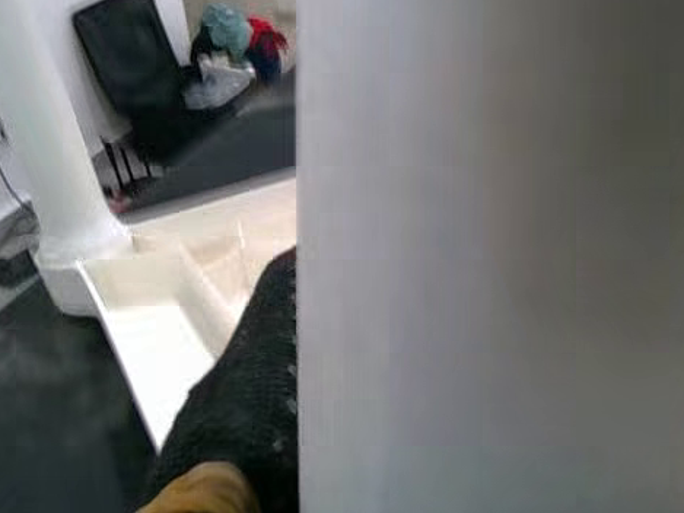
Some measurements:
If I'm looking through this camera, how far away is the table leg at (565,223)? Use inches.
~2.1 in

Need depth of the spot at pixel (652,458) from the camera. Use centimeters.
~6.1 cm

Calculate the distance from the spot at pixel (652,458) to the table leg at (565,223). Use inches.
~1.1 in

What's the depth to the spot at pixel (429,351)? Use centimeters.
~6.1 cm

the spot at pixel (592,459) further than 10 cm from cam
nope

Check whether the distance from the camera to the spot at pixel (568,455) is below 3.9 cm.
nope

